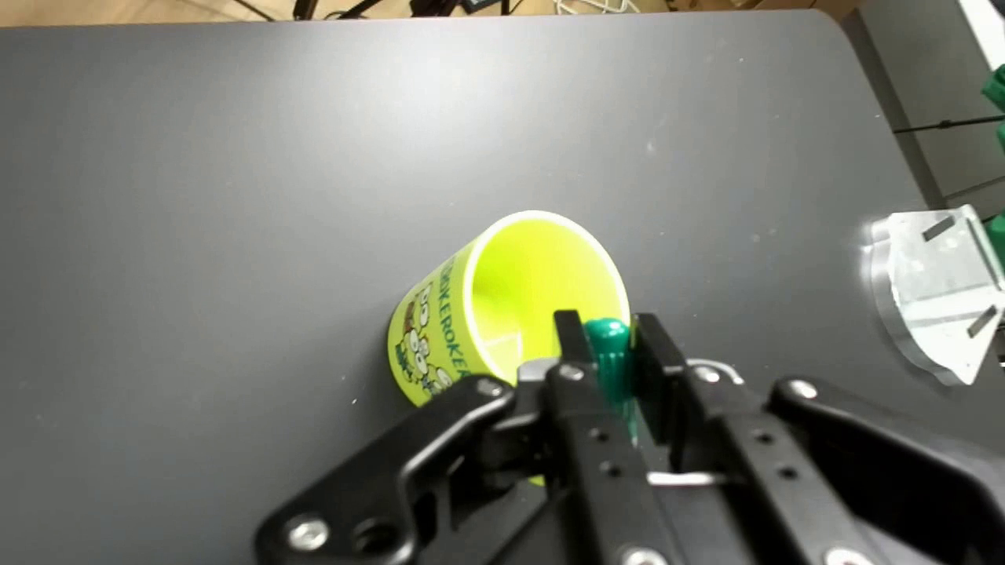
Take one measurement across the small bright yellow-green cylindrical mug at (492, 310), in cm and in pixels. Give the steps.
Actual span ≈ 12.1 cm
Edges: (391, 366), (603, 249)
Apparent span = √((603 - 391)² + (366 - 249)²) = 242 px
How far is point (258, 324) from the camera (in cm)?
27.6
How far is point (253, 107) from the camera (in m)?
0.30
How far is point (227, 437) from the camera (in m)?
0.26
